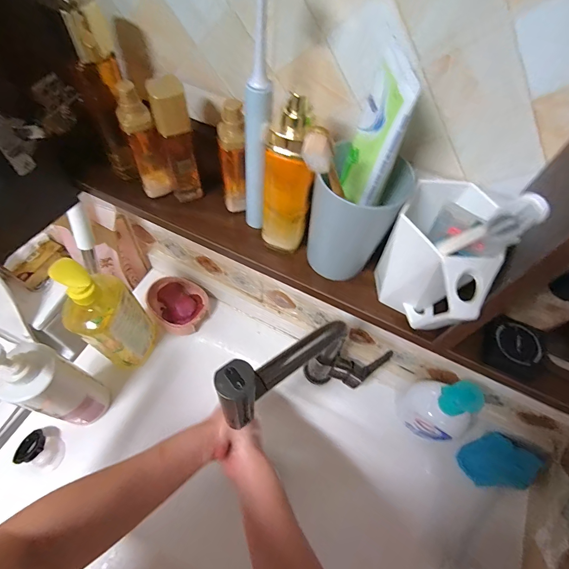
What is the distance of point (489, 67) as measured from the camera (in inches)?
8.74

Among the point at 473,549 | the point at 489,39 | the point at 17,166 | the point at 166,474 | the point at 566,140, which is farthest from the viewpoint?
the point at 473,549

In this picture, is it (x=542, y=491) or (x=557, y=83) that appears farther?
(x=542, y=491)

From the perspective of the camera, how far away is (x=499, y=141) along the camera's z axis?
0.829ft

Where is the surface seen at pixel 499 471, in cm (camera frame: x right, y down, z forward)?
(34.5, 30.2, 53.6)

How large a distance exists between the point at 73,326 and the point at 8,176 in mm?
215

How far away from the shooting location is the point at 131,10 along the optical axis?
30.5 centimetres

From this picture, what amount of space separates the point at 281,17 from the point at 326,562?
676 millimetres

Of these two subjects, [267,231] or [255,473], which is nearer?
[267,231]

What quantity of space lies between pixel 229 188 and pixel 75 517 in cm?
37.1

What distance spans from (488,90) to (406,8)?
0.249 ft

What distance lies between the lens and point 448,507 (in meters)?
0.53

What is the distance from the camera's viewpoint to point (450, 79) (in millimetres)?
237

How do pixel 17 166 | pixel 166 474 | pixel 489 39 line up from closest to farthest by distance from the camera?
pixel 489 39 < pixel 17 166 < pixel 166 474

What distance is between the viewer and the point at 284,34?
262mm

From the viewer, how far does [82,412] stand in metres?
0.51

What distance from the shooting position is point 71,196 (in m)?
0.39

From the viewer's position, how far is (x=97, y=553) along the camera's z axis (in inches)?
13.43

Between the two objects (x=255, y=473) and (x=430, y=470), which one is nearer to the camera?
(x=255, y=473)

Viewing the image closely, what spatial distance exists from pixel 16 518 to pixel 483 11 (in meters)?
0.55

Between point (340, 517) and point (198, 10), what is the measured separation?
26.89 inches

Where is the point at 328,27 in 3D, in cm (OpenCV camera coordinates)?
(3.1, -18.3, 24.5)

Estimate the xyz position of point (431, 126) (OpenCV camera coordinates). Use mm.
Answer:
(114, -122, 266)
